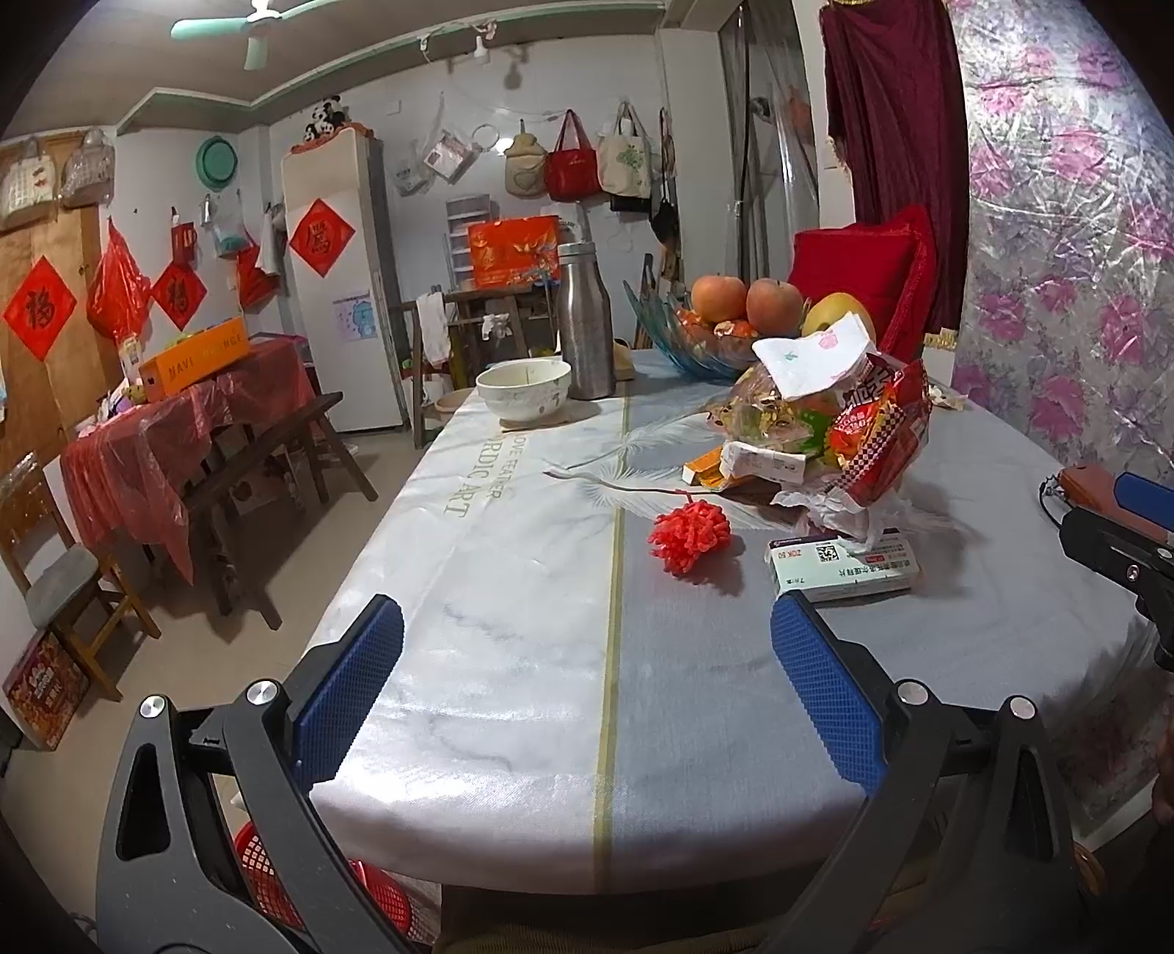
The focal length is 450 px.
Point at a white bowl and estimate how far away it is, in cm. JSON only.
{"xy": [527, 389], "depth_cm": 47.7}
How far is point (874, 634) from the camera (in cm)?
21.2
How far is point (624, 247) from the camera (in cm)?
223.8
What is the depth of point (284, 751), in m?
0.054
